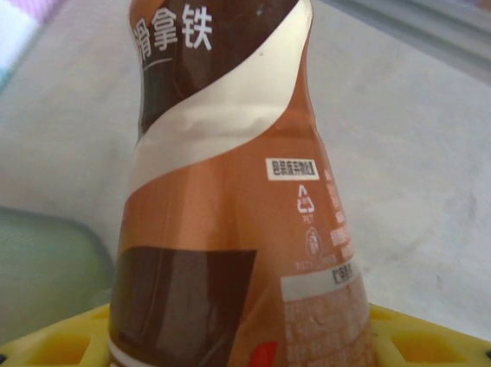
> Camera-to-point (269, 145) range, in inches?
about 2.5 inches
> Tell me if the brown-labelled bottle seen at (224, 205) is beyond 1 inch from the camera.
yes
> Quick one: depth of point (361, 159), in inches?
about 10.8 inches
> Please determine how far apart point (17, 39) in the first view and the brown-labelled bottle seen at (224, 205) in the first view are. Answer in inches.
about 23.0 inches
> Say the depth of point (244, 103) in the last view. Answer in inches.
about 2.6 inches
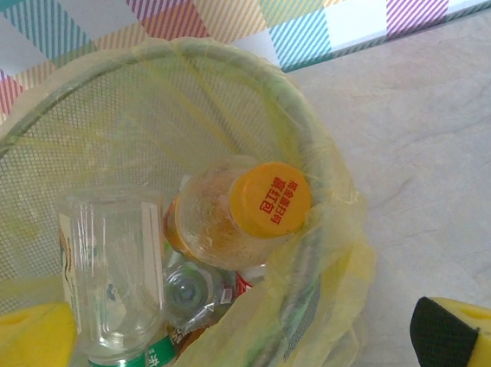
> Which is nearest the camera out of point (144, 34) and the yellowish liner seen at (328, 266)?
the yellowish liner seen at (328, 266)
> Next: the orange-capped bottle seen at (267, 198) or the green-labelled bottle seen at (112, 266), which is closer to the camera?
the orange-capped bottle
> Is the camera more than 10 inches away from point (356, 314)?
no
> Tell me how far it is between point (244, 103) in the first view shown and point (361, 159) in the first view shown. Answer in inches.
about 9.1 inches
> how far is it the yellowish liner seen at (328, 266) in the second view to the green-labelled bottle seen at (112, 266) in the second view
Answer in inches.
about 5.4 inches
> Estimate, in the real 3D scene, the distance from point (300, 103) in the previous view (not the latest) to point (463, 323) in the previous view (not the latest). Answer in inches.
about 9.2 inches
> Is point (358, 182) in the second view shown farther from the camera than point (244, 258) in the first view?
yes
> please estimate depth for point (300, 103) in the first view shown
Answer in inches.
about 2.7 inches
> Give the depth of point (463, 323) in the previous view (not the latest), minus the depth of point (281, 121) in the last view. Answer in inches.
1.7 inches
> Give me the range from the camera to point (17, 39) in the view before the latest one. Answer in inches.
about 19.2 inches
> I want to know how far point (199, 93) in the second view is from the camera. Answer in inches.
about 10.2 inches
